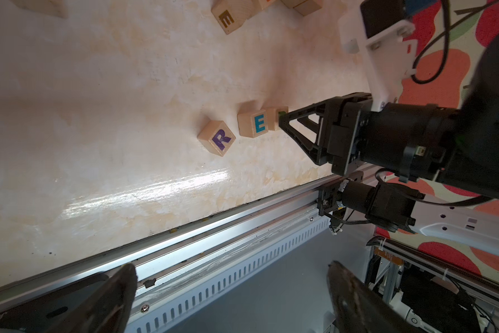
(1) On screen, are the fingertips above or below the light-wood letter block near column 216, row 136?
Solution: below
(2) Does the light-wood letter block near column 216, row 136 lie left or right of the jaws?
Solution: left
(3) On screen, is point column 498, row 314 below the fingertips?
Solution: yes
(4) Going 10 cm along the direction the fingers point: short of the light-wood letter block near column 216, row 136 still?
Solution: yes
